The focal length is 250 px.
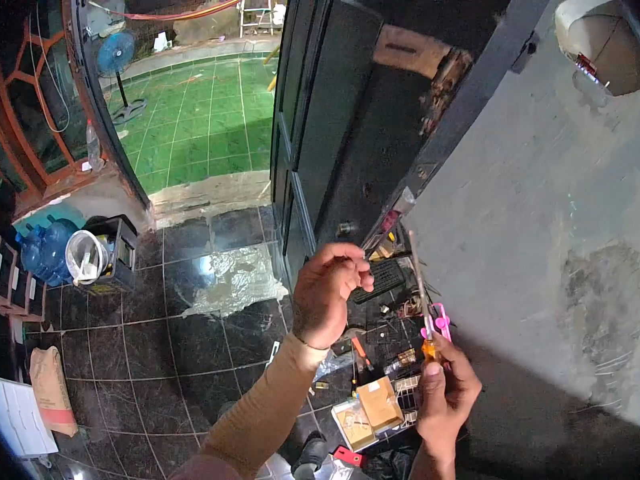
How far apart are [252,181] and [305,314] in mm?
1443

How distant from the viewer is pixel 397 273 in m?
1.40

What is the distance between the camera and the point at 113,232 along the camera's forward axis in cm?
154.8

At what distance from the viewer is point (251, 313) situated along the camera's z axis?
117.7 centimetres

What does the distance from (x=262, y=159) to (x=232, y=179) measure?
0.29m

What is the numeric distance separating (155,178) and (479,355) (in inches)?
90.53

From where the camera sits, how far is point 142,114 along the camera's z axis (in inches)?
68.19

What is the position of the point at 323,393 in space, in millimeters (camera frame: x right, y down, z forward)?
(10, 740, 1023)

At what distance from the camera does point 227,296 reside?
1.17 m

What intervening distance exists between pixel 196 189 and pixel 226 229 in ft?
1.22

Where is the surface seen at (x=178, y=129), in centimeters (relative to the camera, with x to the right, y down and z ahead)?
(-119.8, -93.2, 167.7)

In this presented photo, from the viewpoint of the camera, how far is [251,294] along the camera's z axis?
1.21 m

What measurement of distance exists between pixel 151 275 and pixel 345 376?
117.8 centimetres

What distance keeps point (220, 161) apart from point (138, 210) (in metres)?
0.70

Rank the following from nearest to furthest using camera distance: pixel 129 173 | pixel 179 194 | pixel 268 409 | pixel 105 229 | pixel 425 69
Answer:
1. pixel 425 69
2. pixel 268 409
3. pixel 129 173
4. pixel 179 194
5. pixel 105 229

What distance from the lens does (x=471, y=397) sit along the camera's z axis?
18.4 centimetres

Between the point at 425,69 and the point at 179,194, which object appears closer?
the point at 425,69

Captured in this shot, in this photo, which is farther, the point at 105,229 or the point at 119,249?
the point at 105,229

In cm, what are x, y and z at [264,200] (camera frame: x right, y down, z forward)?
(-34.4, -24.6, 148.5)

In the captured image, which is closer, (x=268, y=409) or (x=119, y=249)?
(x=268, y=409)

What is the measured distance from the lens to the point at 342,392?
1.04 m

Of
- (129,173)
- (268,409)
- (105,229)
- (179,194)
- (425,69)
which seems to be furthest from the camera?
(105,229)

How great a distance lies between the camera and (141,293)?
108.4 centimetres
